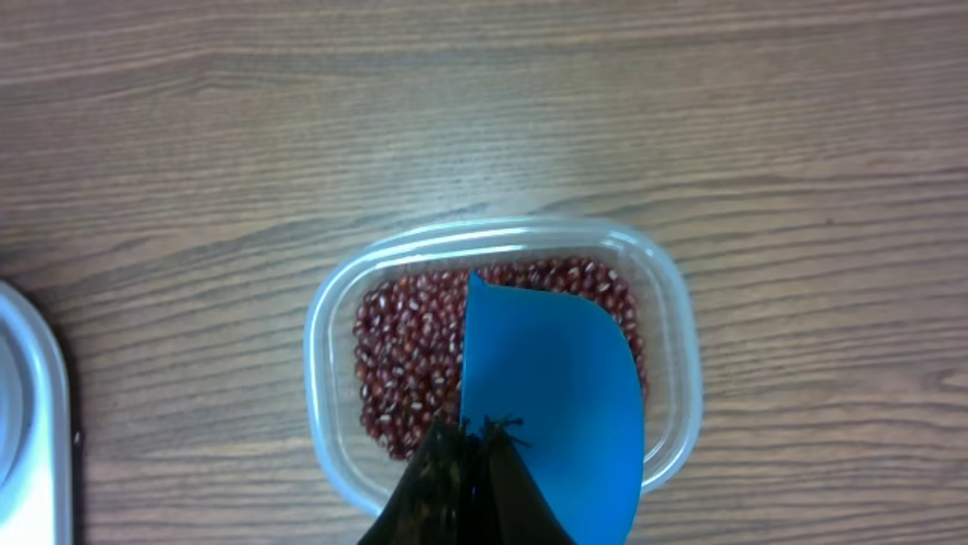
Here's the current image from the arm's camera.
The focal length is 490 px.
range to the scale located at x=35, y=401 from gripper tips	0.271 meters.
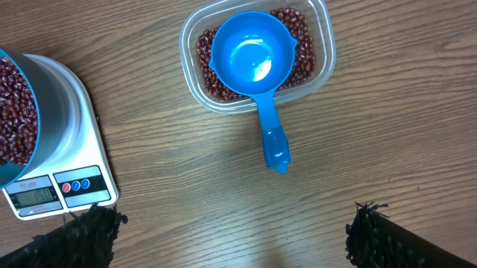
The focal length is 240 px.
range to the scale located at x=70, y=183 from gripper tips	0.336 meters.
